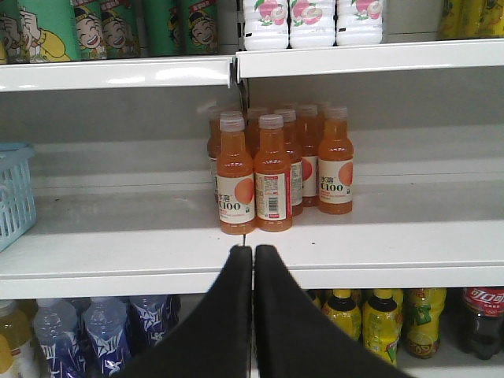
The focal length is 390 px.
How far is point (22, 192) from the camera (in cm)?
69.0
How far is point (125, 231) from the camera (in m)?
0.70
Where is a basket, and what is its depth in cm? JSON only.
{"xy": [18, 216], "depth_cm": 67.8}
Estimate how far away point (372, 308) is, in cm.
66.2
